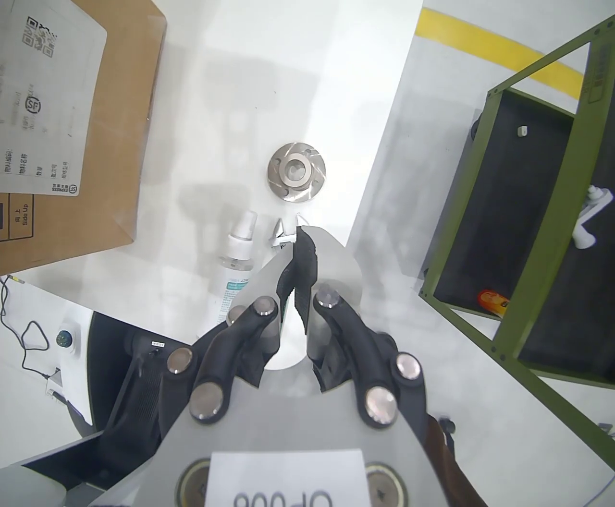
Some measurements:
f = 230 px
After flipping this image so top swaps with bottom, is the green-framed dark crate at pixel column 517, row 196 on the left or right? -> Right.
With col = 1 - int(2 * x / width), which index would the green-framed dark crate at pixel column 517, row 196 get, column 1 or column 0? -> Column 0.
